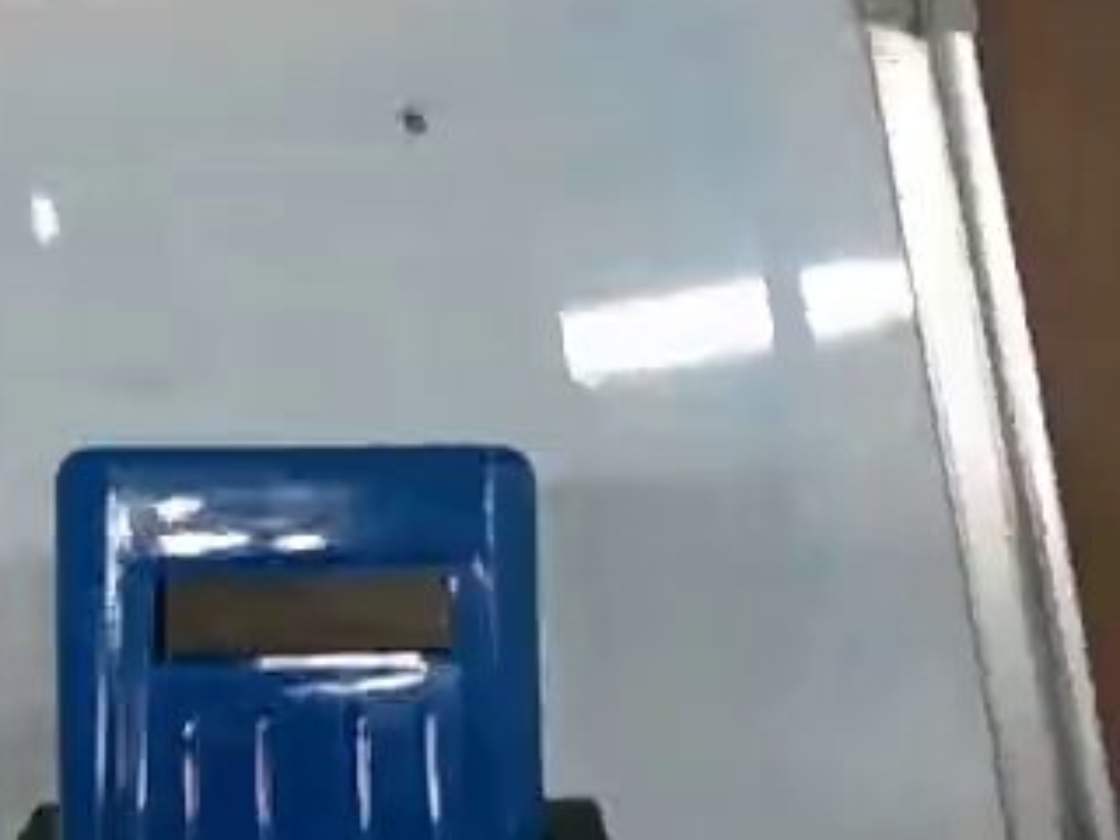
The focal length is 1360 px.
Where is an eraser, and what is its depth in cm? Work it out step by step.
Location: (295, 824)
Edges: (57, 826), (547, 826)
Apparent size = 547 - 57 = 490 px
Real size ≈ 4.6 cm
Depth = focal length * real size / apparent size = 1360 * 4.6 / 490 = 12.8 cm
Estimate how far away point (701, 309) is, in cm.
20.5
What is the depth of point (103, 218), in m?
0.21
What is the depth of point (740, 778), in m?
0.20
